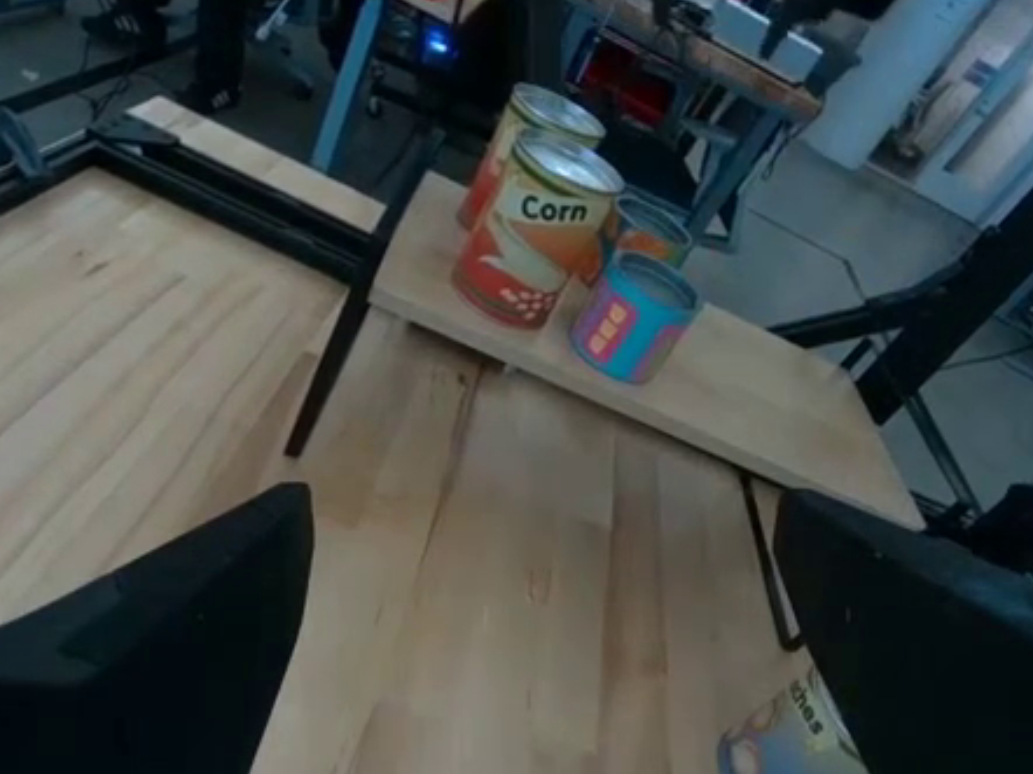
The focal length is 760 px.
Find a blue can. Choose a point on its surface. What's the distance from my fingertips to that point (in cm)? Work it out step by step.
Where the fingertips would meet: at (561, 530), depth ≈ 11.0 cm
Blue can: at (629, 321), depth ≈ 45.2 cm
Forward = object depth - fingertip depth = 45.2 - 11.0 = 34.2 cm
Right of the fingertips ≈ 7.3 cm
Down from the fingertips ≈ -6.4 cm
Straight-line distance = sqrt(forward^2 + right^2 + down^2) = sqrt(34.2^2 + 7.3^2 + (-6.4)^2) = 35.6 cm
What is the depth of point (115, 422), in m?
0.47
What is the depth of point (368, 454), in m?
0.55
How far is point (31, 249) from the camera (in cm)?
55.8
